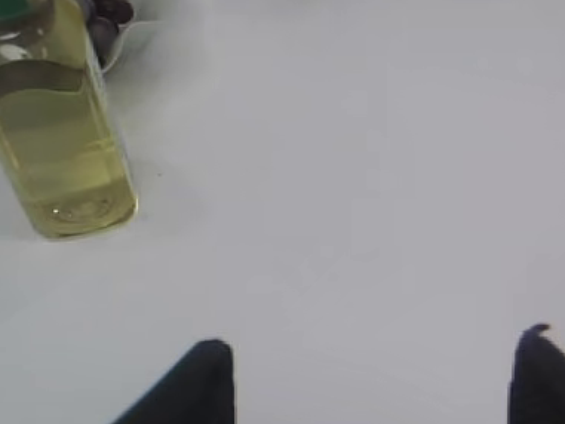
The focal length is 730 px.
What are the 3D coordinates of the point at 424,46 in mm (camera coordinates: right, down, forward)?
(107, -124, 539)

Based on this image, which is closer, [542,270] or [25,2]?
[25,2]

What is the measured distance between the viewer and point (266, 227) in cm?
43.8

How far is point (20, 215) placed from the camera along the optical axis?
0.452 metres

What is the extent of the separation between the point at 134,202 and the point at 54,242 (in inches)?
1.94

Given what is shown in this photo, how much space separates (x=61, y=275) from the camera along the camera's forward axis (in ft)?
1.391

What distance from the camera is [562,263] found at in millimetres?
412

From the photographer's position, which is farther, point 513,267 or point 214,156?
point 214,156

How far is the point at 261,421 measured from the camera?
363mm

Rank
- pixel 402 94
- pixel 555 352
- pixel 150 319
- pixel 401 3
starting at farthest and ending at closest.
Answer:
pixel 401 3 → pixel 402 94 → pixel 150 319 → pixel 555 352

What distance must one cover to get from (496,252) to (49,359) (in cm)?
25.0

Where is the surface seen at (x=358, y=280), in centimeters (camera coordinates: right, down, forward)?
(4.3, 3.9, 41.1)

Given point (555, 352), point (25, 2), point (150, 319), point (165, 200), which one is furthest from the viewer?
point (165, 200)

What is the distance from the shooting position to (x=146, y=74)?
1.729 ft

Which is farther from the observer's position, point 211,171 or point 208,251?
point 211,171

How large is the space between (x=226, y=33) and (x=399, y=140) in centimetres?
16.6

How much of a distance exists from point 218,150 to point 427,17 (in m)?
0.208

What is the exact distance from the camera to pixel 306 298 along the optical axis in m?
0.405

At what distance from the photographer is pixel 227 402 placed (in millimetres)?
115

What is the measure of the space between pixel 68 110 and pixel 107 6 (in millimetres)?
173

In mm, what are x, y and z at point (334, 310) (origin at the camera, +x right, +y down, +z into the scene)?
(28, 54, 400)

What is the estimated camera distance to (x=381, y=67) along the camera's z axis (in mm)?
524

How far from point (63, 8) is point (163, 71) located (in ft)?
0.576
